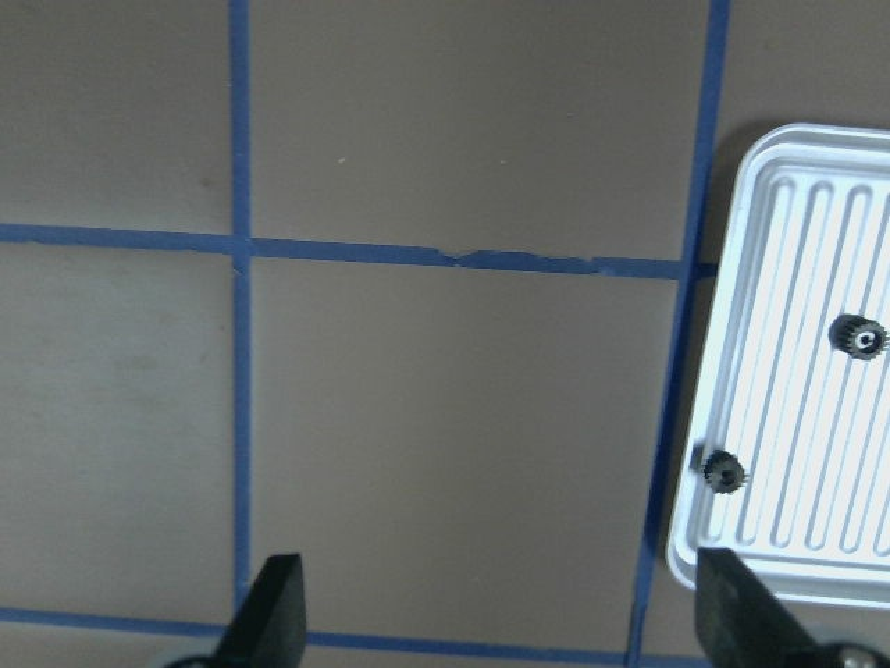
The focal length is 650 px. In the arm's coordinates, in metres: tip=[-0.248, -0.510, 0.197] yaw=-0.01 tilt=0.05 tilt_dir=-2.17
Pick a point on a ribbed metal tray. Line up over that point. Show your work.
Ribbed metal tray: at (786, 402)
Spot straight below the gripper: (480, 379)
Offset right in the picture: about 0.169 m
Offset up in the picture: about -0.016 m
Picture right, in the arm's axes = (cos(yaw), sin(yaw)) = (cos(-0.01), sin(-0.01)) = (1.000, -0.010)
Picture up, in the arm's axes = (-sin(yaw), cos(yaw)) = (0.010, 1.000)
Move = offset right * picture right + offset up * picture up = 0.169 * (1.000, -0.010) + (-0.016) * (0.010, 1.000) = (0.169, -0.018) m
New position = tip + move = (-0.248, -0.510) + (0.169, -0.018) = (-0.079, -0.528) m
Length of the move = sqrt(0.169^2 + (-0.018)^2) = 0.170 m
Lined up to begin with (within 0.02 m)? 0.170 >= 0.02, so no
